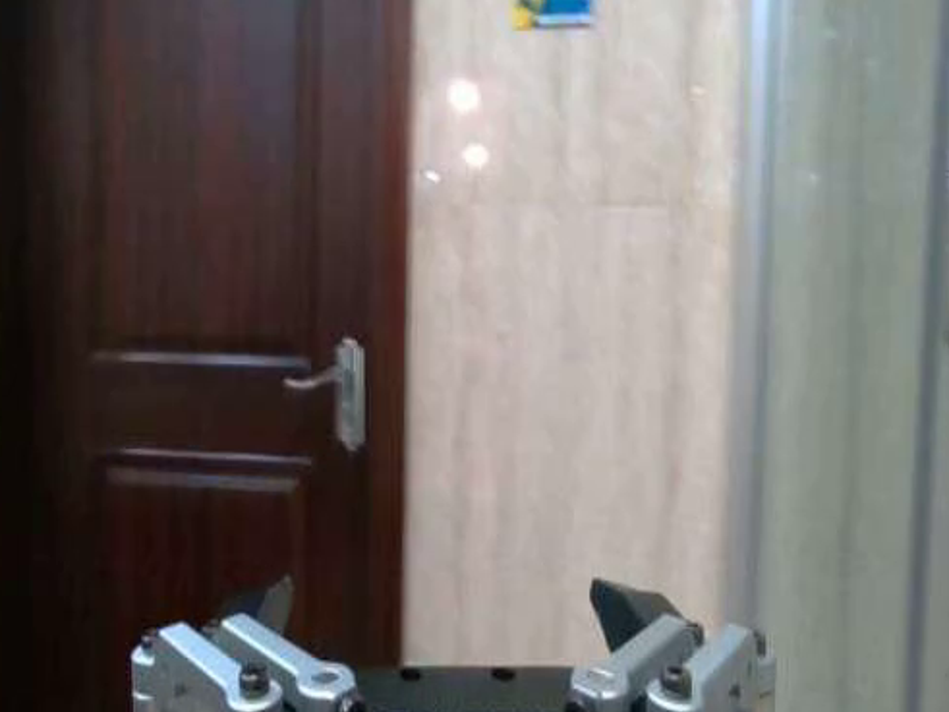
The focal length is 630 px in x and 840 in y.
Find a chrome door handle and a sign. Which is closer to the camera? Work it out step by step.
Chrome door handle: pixel (346, 374), depth ≈ 112.4 cm
Sign: pixel (551, 0), depth ≈ 99.1 cm
Compare the depths: 99.1 < 112.4
Answer: sign
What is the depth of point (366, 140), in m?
1.121
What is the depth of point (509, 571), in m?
1.025
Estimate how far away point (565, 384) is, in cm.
100.7
